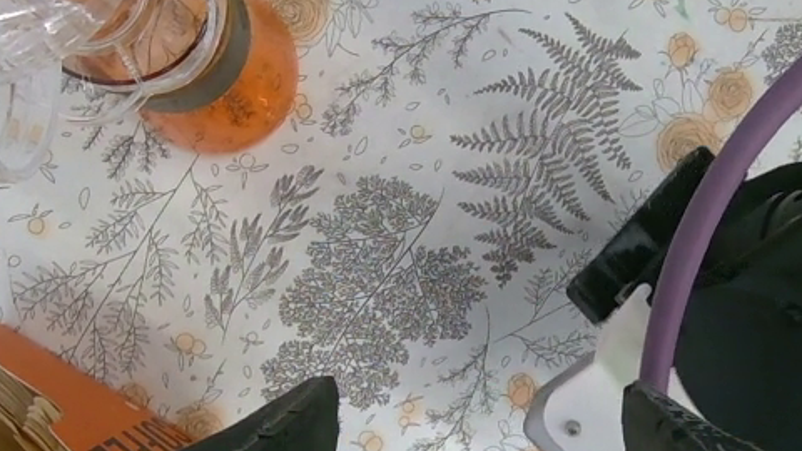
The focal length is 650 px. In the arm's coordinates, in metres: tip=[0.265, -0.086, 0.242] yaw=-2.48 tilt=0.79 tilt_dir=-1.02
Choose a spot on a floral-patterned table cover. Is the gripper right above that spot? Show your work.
Floral-patterned table cover: at (510, 64)
Going straight down, the gripper lands at: (433, 313)
Gap right in the picture ≈ 0.042 m
Gap up in the picture ≈ 0.142 m
Picture right, in the arm's axes = (cos(yaw), sin(yaw)) = (cos(-2.48), sin(-2.48)) = (-0.789, -0.614)
Picture up, in the arm's axes = (-sin(yaw), cos(yaw)) = (0.614, -0.789)
Move = gap right × picture right + gap up × picture up = 0.042 × (-0.789, -0.614) + 0.142 × (0.614, -0.789) = (0.054, -0.138) m
Goal = tip + move = (0.265, -0.086) + (0.054, -0.138) = (0.319, -0.224) m
Length of the move = √(0.054² + (-0.138)²) = 0.148 m
Lined up (within 0.02 m)? 0.148 ≥ 0.02, so no
